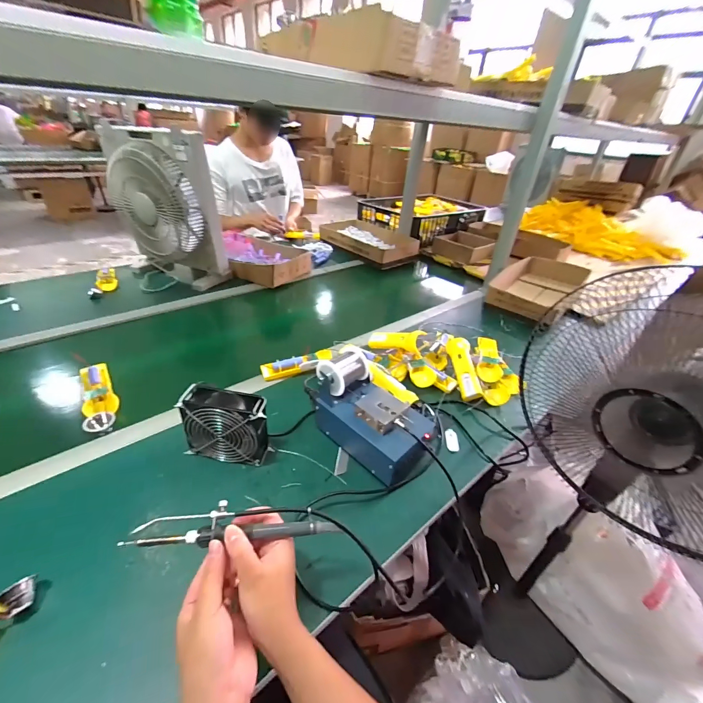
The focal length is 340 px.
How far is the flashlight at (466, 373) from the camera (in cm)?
77.9
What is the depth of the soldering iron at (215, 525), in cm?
35.2
